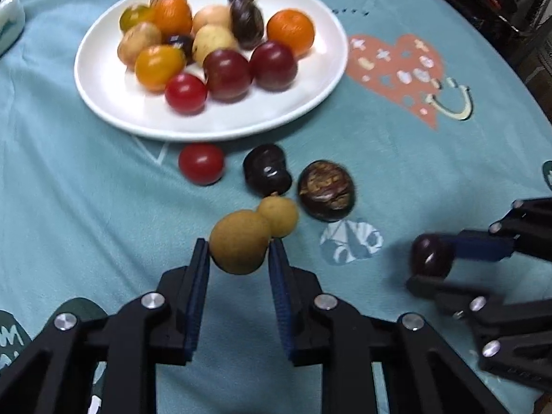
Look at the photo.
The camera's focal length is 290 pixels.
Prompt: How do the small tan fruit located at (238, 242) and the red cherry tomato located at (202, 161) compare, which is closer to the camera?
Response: The small tan fruit

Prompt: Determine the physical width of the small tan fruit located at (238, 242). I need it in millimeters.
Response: 23 millimeters

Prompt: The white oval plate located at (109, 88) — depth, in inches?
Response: 9 inches

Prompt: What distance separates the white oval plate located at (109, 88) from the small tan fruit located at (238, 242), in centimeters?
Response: 20 centimeters

